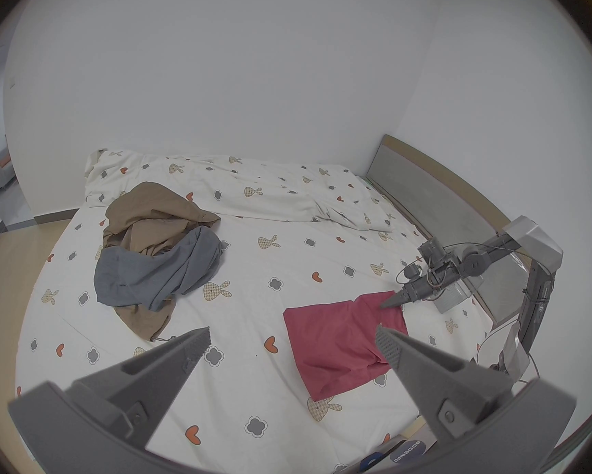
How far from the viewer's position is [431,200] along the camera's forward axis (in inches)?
38.51

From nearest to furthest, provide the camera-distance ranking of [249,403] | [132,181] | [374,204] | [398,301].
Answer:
1. [249,403]
2. [398,301]
3. [132,181]
4. [374,204]

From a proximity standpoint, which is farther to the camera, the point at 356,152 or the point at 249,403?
the point at 356,152

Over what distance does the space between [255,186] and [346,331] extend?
68.3cm

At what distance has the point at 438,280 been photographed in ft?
1.16

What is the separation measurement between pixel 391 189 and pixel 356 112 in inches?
24.90

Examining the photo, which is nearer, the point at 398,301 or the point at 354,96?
the point at 398,301

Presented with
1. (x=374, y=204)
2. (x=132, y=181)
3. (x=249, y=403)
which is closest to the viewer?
(x=249, y=403)

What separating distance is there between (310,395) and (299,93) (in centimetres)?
135.0

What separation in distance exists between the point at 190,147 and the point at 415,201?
149.2 centimetres

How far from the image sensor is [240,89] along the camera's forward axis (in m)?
0.78

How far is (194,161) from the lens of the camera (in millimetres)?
848

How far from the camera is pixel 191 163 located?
810 millimetres

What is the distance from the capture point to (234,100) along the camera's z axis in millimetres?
808

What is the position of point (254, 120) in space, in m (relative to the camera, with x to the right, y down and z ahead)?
(-0.237, -0.691, 0.926)

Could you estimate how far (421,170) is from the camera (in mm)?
1025

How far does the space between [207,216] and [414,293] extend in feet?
2.31

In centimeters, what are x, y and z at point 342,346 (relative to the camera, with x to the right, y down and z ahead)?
(10.9, 25.2, 36.3)

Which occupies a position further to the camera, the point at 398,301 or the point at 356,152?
the point at 356,152

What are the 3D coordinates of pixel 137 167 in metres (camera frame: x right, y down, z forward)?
(-0.782, -0.352, 0.658)

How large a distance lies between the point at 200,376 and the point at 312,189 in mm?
920

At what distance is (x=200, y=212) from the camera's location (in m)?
0.52

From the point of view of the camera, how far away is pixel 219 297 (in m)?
0.46
